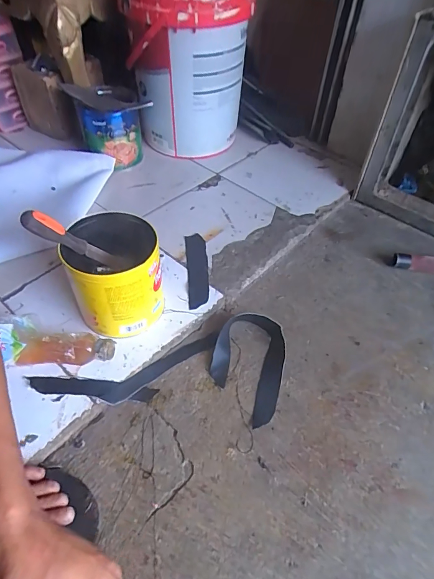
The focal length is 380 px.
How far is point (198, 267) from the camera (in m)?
0.760
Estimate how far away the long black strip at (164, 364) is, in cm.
63.3
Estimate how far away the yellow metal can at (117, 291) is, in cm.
63.6
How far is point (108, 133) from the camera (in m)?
0.908
